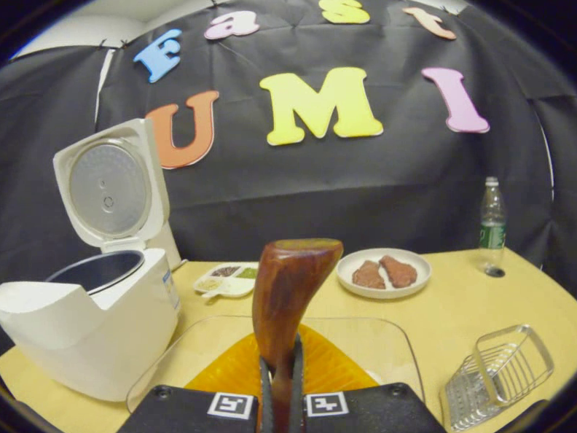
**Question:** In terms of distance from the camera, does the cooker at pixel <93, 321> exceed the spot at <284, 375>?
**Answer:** Yes

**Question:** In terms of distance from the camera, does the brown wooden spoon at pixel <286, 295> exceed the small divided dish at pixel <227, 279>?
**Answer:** No

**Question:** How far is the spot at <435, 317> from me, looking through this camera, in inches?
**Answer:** Approx. 11.0 inches

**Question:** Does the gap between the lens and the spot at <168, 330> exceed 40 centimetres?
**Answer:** No

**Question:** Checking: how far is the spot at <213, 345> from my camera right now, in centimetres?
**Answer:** Approx. 28.0 centimetres

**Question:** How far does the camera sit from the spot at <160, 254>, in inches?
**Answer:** Approx. 12.1 inches

